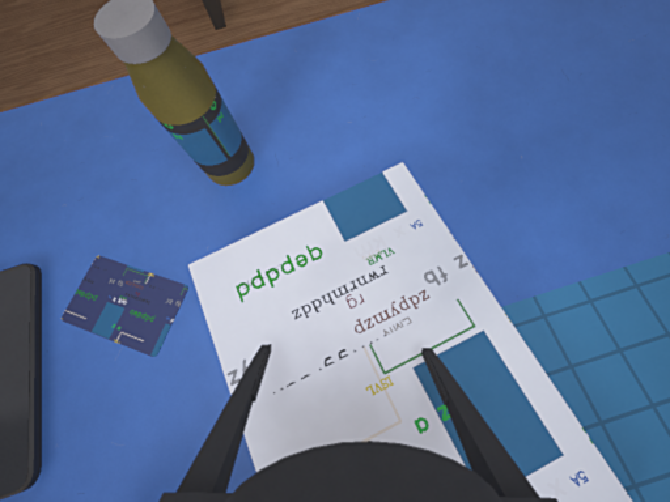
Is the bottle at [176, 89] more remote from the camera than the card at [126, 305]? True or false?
false
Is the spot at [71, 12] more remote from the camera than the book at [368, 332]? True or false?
true
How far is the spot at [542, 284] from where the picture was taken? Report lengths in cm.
20.5cm
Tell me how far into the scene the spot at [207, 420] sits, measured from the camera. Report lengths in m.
0.197m
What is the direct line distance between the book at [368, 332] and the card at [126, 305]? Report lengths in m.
0.183m
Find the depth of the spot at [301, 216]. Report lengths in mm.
208mm
